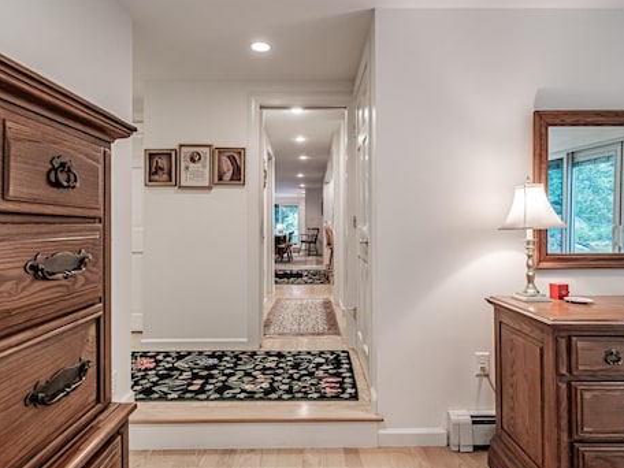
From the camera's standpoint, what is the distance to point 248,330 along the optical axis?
11.6 ft

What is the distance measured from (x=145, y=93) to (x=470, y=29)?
253cm

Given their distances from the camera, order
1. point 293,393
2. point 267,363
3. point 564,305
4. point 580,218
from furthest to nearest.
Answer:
point 267,363 > point 293,393 > point 580,218 > point 564,305

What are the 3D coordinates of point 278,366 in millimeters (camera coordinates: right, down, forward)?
(-238, 948, 3143)

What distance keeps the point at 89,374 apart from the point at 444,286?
1.80 meters

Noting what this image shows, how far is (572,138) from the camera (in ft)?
7.24

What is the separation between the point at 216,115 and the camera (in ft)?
11.5

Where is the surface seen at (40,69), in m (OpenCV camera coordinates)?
(-1.05, -0.64, 1.69)

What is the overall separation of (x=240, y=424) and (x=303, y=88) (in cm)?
248

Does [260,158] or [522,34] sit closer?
[522,34]

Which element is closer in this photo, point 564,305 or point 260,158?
point 564,305

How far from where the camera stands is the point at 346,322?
150 inches

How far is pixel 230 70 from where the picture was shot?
10.6 feet

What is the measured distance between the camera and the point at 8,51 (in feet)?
5.02

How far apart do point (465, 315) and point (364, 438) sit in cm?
83

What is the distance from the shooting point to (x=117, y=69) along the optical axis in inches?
92.5

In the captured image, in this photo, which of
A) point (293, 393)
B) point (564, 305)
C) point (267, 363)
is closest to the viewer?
point (564, 305)

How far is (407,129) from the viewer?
2.26 m

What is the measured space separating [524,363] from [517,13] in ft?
5.85

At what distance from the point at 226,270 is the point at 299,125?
2525 millimetres

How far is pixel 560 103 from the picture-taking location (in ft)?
7.33

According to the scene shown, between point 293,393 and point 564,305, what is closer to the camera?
point 564,305

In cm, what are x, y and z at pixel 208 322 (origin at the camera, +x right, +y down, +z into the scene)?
(-83, 71, 354)
